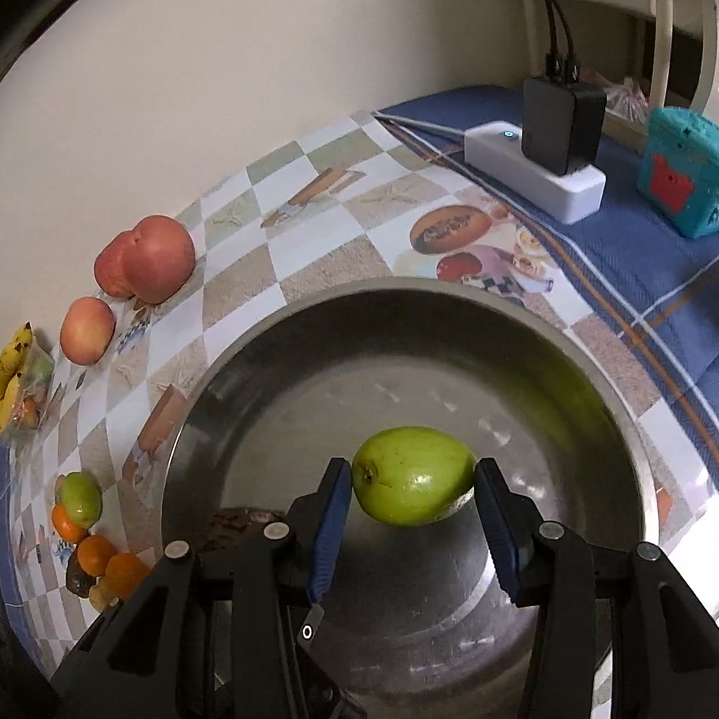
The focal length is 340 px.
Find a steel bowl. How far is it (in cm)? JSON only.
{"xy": [421, 632], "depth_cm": 12.3}
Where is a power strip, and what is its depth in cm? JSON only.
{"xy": [492, 148], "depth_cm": 20.8}
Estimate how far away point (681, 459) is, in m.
0.126
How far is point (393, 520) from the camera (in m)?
0.110
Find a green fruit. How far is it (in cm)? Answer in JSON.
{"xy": [412, 475], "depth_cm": 10.7}
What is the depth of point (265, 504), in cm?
15.9
